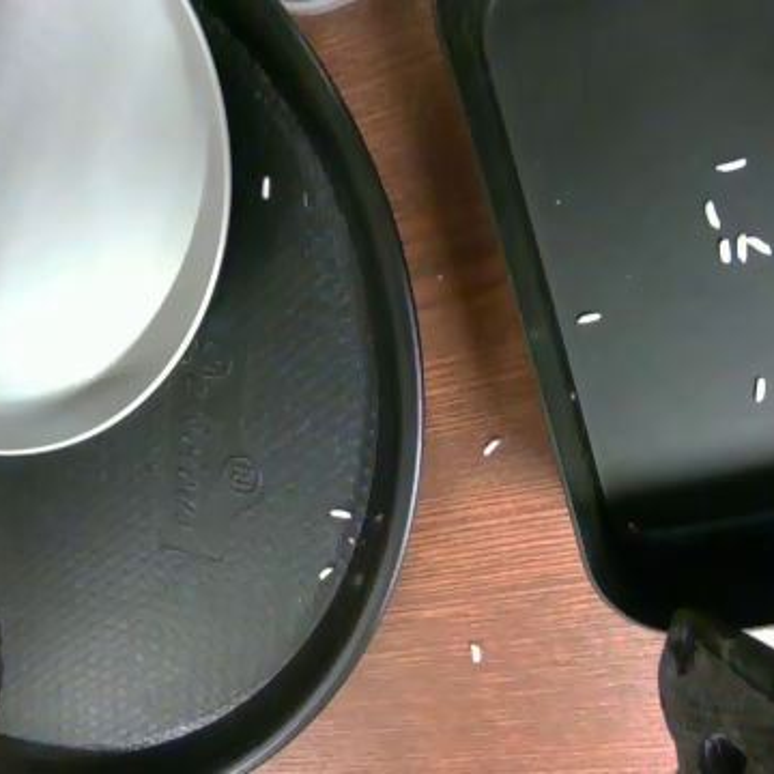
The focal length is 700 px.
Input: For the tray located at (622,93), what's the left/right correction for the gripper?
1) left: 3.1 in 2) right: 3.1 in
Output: 2
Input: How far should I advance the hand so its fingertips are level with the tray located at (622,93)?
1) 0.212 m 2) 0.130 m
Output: 2
